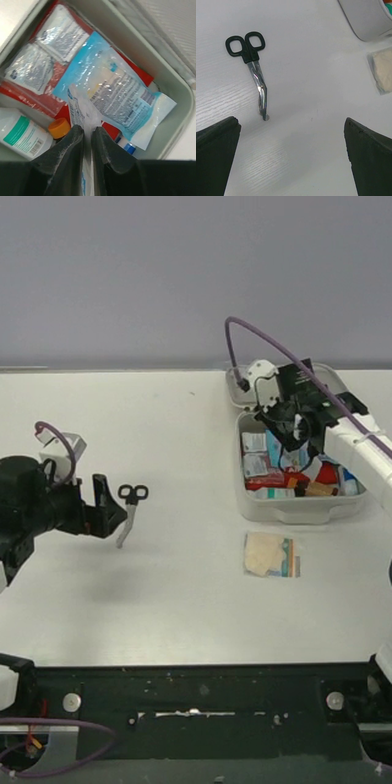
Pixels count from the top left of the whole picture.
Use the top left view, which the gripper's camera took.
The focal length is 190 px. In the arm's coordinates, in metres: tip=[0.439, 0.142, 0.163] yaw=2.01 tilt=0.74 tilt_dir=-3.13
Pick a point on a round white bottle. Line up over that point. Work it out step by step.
Round white bottle: at (16, 130)
Spot straight below the gripper: (58, 101)
Offset right in the image ~ -0.055 m
Offset up in the image ~ -0.028 m
Image right, in the arm's axes = (cos(yaw), sin(yaw)) = (cos(2.01), sin(2.01)) = (-0.425, 0.905)
Image up, in the arm's axes = (-sin(yaw), cos(yaw)) = (-0.905, -0.425)
Move = offset right * image right + offset up * image up = -0.055 * (-0.425, 0.905) + (-0.028) * (-0.905, -0.425) = (0.049, -0.038) m
Goal = tip + move = (0.439, 0.142) + (0.049, -0.038) = (0.488, 0.104) m
Length of the move = sqrt(0.049**2 + (-0.038)**2) = 0.062 m
Lined up already (within 0.02 m)? 0.062 >= 0.02, so no
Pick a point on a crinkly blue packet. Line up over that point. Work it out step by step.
Crinkly blue packet: at (117, 93)
Spot straight below the gripper: (58, 101)
Offset right in the image ~ 0.080 m
Offset up in the image ~ 0.010 m
Image right, in the arm's axes = (cos(yaw), sin(yaw)) = (cos(2.01), sin(2.01)) = (-0.425, 0.905)
Image up, in the arm's axes = (-sin(yaw), cos(yaw)) = (-0.905, -0.425)
Move = offset right * image right + offset up * image up = 0.080 * (-0.425, 0.905) + 0.010 * (-0.905, -0.425) = (-0.043, 0.068) m
Goal = tip + move = (0.439, 0.142) + (-0.043, 0.068) = (0.396, 0.210) m
Length of the move = sqrt((-0.043)**2 + 0.068**2) = 0.080 m
Lined up already (within 0.02 m)? 0.080 >= 0.02, so no
